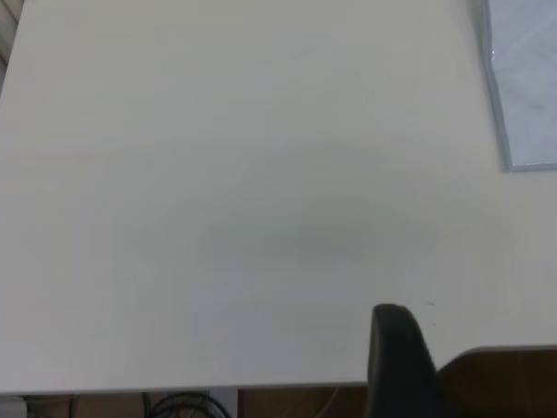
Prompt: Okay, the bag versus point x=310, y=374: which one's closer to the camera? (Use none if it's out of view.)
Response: point x=310, y=374

